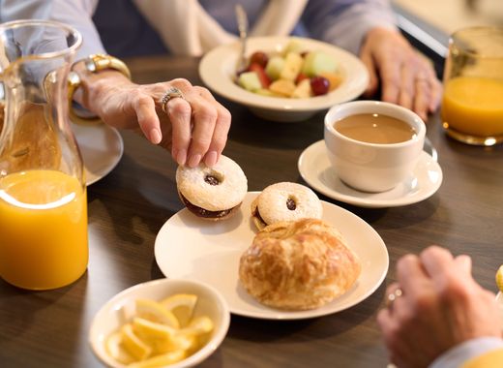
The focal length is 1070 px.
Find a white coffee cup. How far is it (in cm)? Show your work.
Position in the image: (372, 155)
Edge pixels: (325, 140), (419, 156)
Size in pixels = √((419 - 325)² + (156 - 140)²) = 95 px
Real size ≈ 9.8 cm
Depth = focal length · real size / size in pixels = 1070 · 9.8 / 95 = 110.4 cm
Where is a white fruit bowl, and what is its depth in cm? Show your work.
Position in the image: (281, 107)
Edge pixels: (199, 74), (368, 83)
Size in pixels = √((368 - 199)² + (83 - 74)²) = 169 px
Real size ≈ 20.9 cm
Depth = focal length · real size / size in pixels = 1070 · 20.9 / 169 = 132.3 cm
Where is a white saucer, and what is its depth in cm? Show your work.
Position in the image: (236, 234)
Edge pixels: (155, 250), (387, 265)
Size in pixels = √((387 - 155)² + (265 - 250)²) = 232 px
Real size ≈ 21.8 cm
Depth = focal length · real size / size in pixels = 1070 · 21.8 / 232 = 100.5 cm
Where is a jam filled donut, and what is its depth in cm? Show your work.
Position in the image: (284, 204)
Edge pixels: (251, 209), (318, 199)
Size in pixels = √((318 - 251)² + (209 - 199)²) = 68 px
Real size ≈ 6.5 cm
Depth = focal length · real size / size in pixels = 1070 · 6.5 / 68 = 102.3 cm
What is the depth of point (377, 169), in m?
1.103
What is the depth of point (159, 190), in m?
1.130
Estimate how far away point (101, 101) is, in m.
1.177
